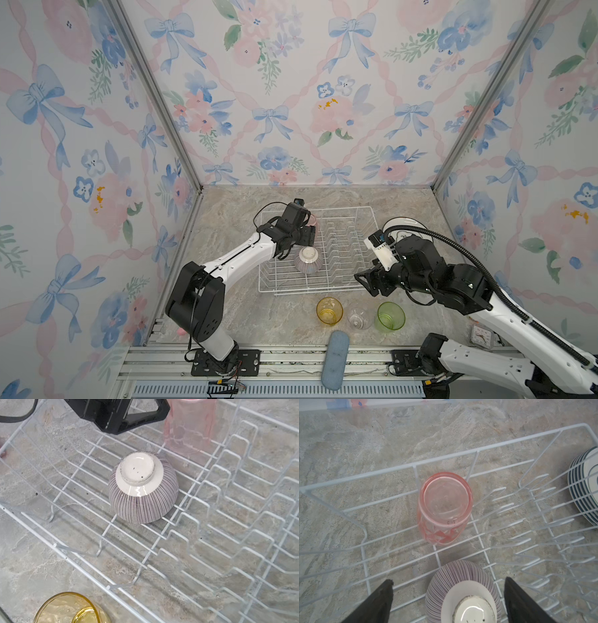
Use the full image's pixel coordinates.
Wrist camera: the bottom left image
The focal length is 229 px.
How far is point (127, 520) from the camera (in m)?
0.351
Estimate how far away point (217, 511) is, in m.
0.349
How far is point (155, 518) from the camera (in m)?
0.340
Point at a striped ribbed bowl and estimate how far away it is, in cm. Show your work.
Position in the image: (143, 492)
Edge pixels: (112, 475), (175, 502)
Span in pixels = sqrt((175 - 112)^2 + (502 - 475)^2) = 69 px
Actual span: about 9.8 cm
Depth = focal length * actual span / span in pixels = 229 * 9.8 / 69 = 32.5 cm
